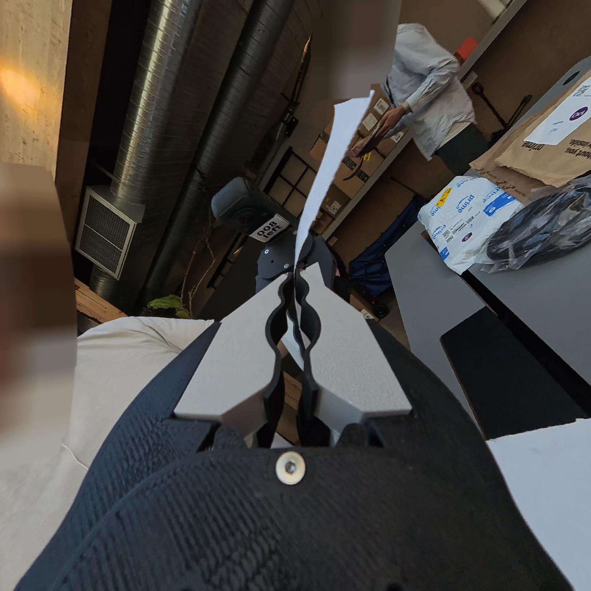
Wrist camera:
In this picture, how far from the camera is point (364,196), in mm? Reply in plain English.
Seen from the camera, point (364,196) lies at a depth of 2782 millimeters.
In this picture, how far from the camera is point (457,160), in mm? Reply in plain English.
Seen from the camera, point (457,160) lies at a depth of 1604 millimeters.
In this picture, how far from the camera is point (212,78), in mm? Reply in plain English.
Seen from the camera, point (212,78) lies at a depth of 2022 millimeters.
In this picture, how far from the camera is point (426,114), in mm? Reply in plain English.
Seen from the camera, point (426,114) lies at a depth of 1512 millimeters.
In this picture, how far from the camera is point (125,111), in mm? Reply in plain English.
Seen from the camera, point (125,111) lies at a depth of 2274 millimeters.
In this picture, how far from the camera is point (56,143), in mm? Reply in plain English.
Seen from the camera, point (56,143) lies at a depth of 1690 millimeters.
